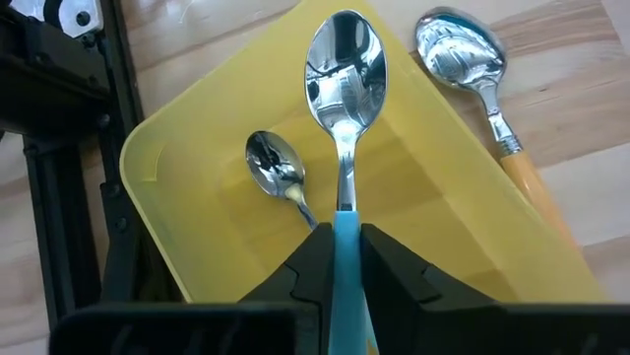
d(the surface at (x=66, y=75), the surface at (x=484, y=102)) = 22.4 centimetres
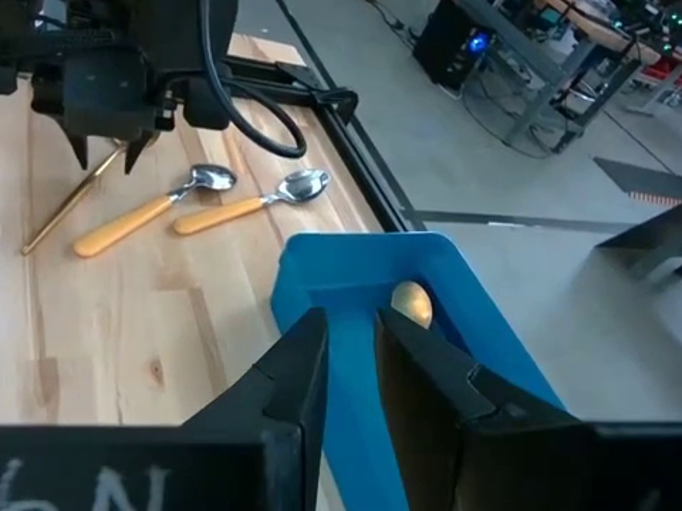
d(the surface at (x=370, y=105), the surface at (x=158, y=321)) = 261.7 centimetres
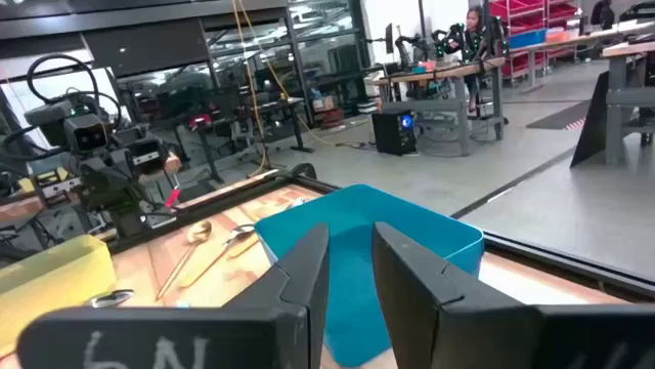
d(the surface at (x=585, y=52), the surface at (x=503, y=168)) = 460.4 centimetres
